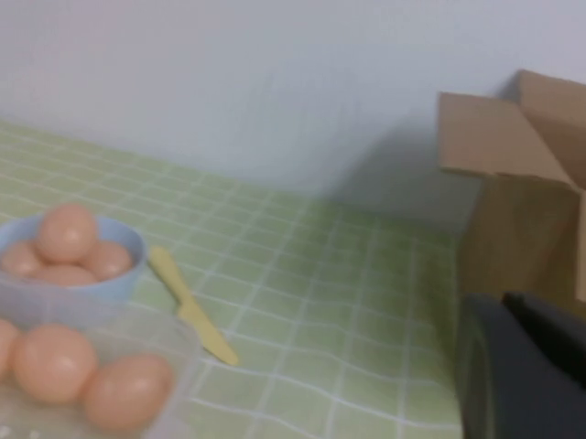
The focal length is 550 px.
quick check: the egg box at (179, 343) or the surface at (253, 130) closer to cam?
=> the egg box at (179, 343)
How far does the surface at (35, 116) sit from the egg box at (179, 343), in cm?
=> 59.3cm
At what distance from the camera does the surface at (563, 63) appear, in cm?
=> 61.2cm
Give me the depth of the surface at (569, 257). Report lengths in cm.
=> 32.9cm
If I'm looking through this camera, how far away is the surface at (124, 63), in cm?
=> 73.6cm
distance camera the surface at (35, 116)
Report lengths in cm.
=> 80.1cm
